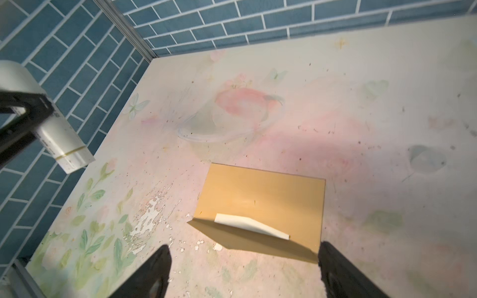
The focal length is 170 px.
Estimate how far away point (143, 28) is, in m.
0.607
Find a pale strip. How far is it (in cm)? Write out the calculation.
Pixel: (251, 225)
Endpoints: (216, 216), (283, 232)
Apparent size = sqrt((283 - 216)^2 + (232 - 216)^2) = 69 px
True size ≈ 12.0 cm
Distance = focal length * true size / apparent size = 170 * 12.0 / 69 = 29.6 cm
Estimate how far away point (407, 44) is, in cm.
31.6
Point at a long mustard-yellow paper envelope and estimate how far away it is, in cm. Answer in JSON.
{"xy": [260, 196], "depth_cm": 29.5}
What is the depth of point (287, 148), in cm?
31.5
